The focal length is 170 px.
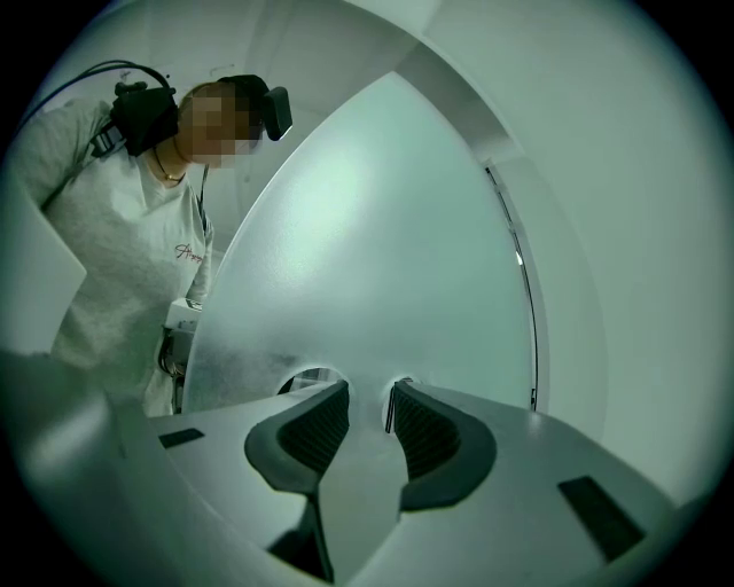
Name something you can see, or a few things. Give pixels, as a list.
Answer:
- handle fitting (302, 377)

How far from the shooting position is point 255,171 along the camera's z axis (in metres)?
2.14

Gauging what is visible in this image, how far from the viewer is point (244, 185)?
2.20m

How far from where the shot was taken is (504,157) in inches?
28.68
